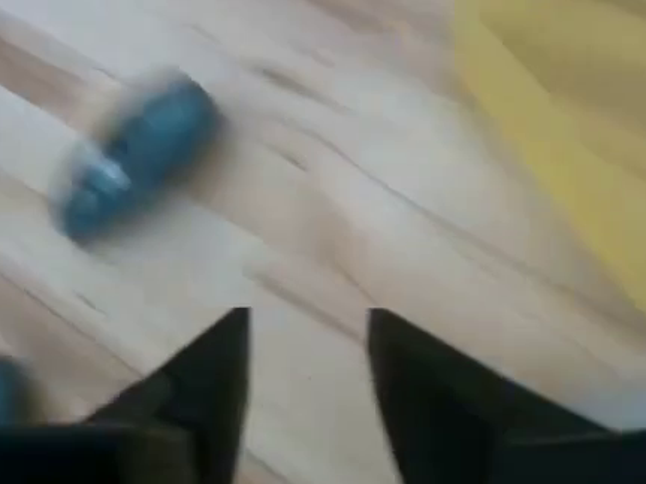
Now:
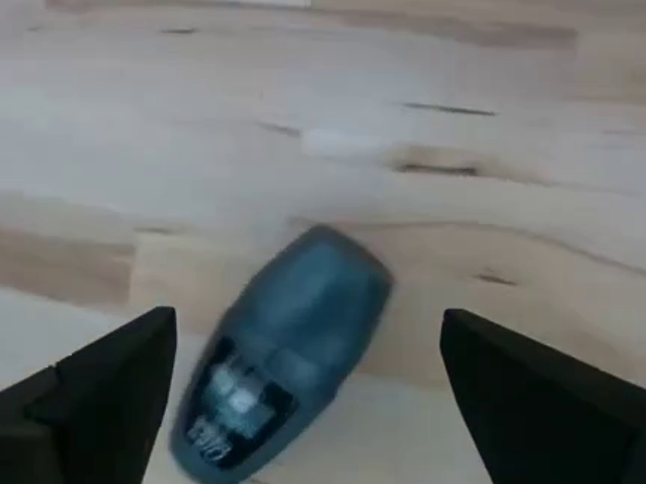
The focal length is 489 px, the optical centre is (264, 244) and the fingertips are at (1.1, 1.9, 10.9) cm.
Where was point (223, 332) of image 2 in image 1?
[122, 136]
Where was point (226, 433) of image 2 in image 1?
[97, 194]
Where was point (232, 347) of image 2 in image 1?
[125, 147]
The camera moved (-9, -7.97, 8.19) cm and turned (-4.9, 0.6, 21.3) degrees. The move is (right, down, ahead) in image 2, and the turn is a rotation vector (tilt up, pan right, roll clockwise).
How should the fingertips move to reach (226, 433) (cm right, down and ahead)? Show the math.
In image 1: (97, 194)
Lens distortion: small
Corrected for the turn = (97, 194) rotated by (4.9, -0.6, -21.3) degrees = (76, 218)
Disparity in y = 218 - 433 = -215 px
Pixels from centre = 218 - 244 = -26 px
Depth = (focal length × move down - pixels from centre × move ahead) / disparity = (489 × (-7.97) - (-26) × 8.19) / (-215) = (-3897.33 - (-212.94)) / (-215) = -3684.39 / (-215) = 17.1 cm
Right of the camera = (x - centre x) × depth / focal length = (226 - 264) × 17.1 / 489 = -1.3 cm
Down from the camera = (y - centre y) × depth / focal length = (433 - 244) × 17.1 / 489 = 6.6 cm
From the fingertips = (right, down, depth) - fingertips = (-1.3, 6.6, 17.1) - (1.1, 1.9, 10.9) = (-2.4, 4.7, 6.2) cm
Between the fingers? no
